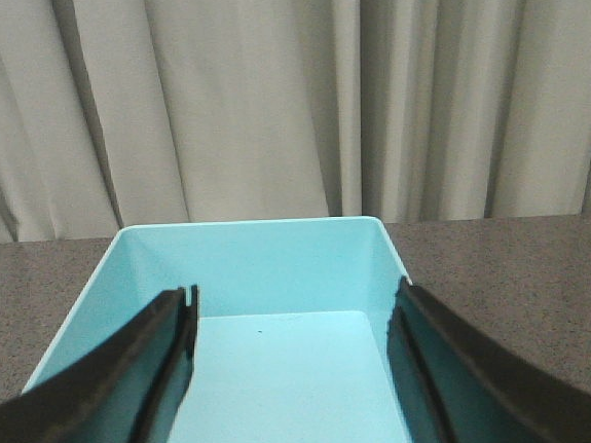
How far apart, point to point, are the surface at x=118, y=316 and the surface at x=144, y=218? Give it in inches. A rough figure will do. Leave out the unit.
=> 10
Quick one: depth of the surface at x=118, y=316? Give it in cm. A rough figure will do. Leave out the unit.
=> 42
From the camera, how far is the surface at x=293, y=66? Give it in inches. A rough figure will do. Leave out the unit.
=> 24
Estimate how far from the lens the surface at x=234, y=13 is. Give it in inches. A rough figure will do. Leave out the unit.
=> 23
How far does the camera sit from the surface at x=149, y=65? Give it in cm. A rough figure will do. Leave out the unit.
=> 58
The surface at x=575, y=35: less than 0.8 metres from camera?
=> Yes.
